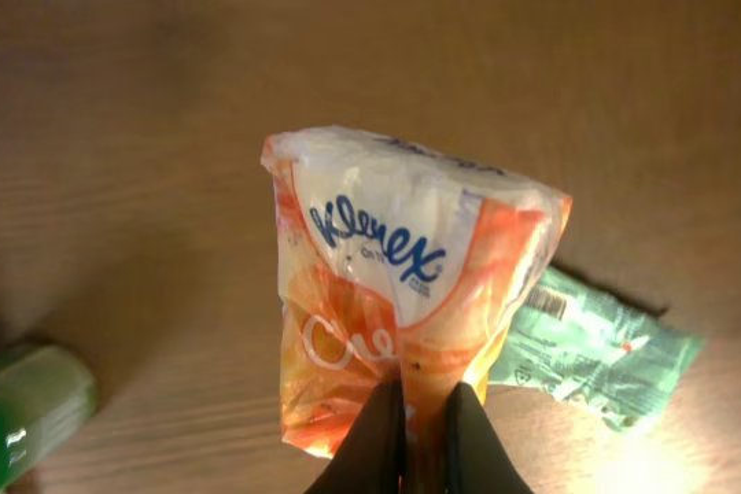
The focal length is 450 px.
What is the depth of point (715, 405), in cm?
30.1
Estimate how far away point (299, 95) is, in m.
0.264
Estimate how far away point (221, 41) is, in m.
0.258
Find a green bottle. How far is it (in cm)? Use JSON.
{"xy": [37, 383], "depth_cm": 24.8}
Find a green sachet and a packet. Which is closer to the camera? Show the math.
Green sachet: pixel (592, 351), depth ≈ 26.5 cm
Packet: pixel (417, 232), depth ≈ 8.0 cm
Compare the depths: 8.0 < 26.5
Closer to the camera: packet
